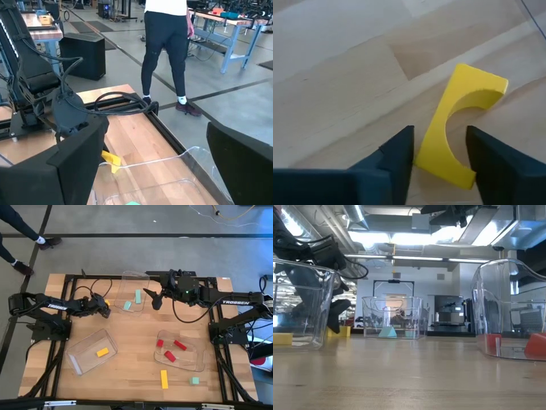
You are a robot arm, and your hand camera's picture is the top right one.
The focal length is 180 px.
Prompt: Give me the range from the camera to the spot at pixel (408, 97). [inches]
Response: 5.2 in

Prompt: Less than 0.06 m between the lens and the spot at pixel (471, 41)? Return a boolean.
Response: False

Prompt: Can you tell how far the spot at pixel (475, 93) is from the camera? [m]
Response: 0.098 m

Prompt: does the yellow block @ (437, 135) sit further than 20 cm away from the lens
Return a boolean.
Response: False

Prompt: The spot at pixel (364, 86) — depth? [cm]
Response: 13.7 cm

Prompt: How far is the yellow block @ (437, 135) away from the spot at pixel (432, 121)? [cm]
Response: 0.8 cm

